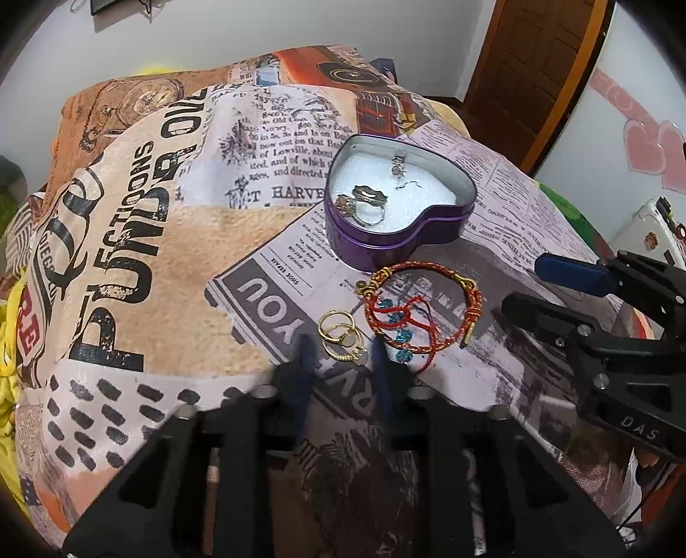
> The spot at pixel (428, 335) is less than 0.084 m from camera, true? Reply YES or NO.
NO
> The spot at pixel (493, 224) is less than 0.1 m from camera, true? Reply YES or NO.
NO
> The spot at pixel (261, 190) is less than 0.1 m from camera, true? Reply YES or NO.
NO
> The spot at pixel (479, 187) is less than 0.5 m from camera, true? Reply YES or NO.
YES
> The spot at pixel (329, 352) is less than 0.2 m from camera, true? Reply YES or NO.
YES
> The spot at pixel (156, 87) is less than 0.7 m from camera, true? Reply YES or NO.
YES
